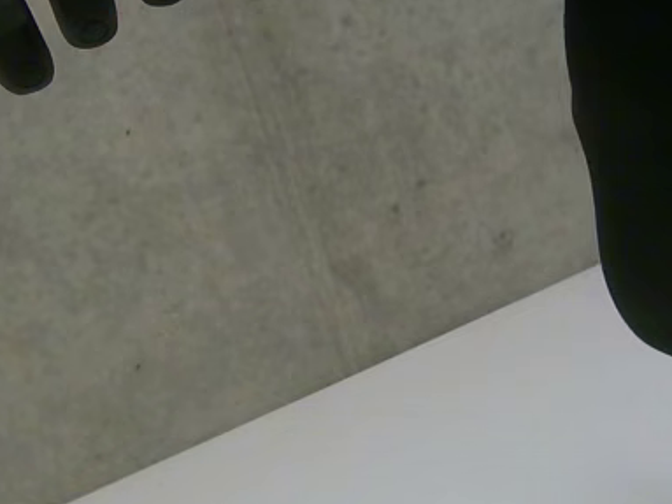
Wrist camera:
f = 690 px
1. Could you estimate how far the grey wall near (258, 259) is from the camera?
About 27.4 in.
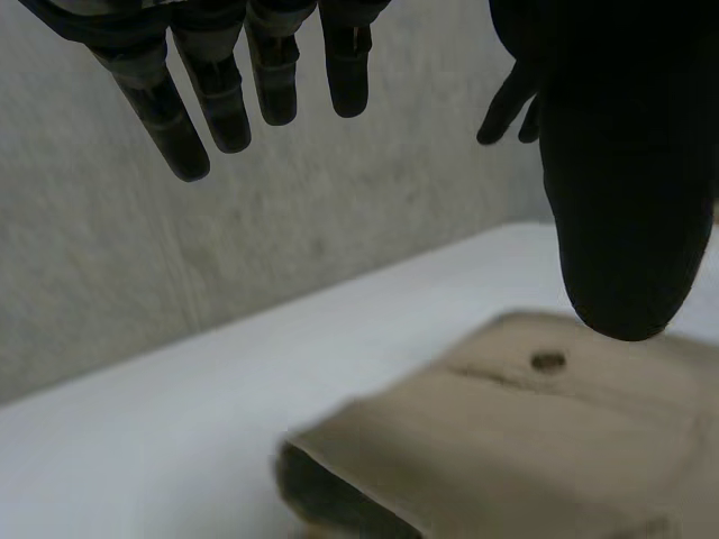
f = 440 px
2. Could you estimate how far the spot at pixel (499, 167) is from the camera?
About 35.1 in.
